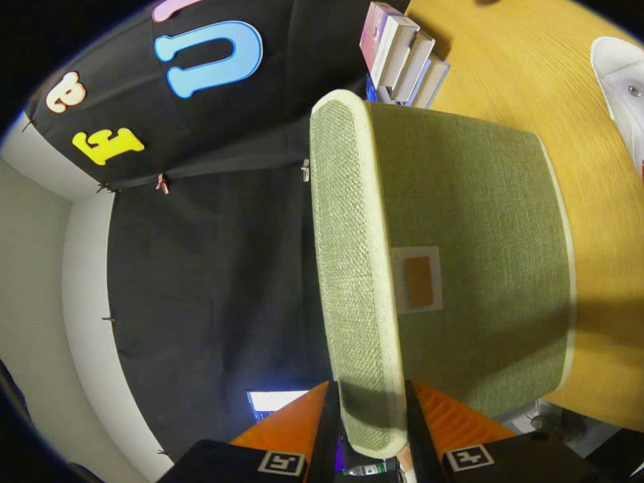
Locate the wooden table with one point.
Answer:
(536, 63)

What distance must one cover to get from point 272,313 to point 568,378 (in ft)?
3.40

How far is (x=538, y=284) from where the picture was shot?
5.52 inches

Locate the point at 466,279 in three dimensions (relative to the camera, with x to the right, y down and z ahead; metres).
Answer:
(0.081, 0.023, 0.135)

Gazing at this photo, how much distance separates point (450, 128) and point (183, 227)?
1.21m

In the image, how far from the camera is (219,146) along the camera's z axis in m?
1.04

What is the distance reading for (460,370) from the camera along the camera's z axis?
12.7cm

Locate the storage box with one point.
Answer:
(479, 270)

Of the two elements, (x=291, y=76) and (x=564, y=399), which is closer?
(x=564, y=399)

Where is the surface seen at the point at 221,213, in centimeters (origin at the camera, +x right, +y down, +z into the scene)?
(-44.4, -14.6, 113.0)

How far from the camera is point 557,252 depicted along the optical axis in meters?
0.14

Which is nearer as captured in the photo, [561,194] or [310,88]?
[561,194]

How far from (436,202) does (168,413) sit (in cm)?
154.8

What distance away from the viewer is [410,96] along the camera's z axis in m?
0.38

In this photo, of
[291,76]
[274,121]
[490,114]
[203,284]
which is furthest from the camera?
[203,284]

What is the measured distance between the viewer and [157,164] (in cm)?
106.9

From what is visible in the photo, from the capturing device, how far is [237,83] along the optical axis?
705 mm

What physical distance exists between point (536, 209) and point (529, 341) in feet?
0.36

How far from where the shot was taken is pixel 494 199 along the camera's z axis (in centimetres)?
14.4
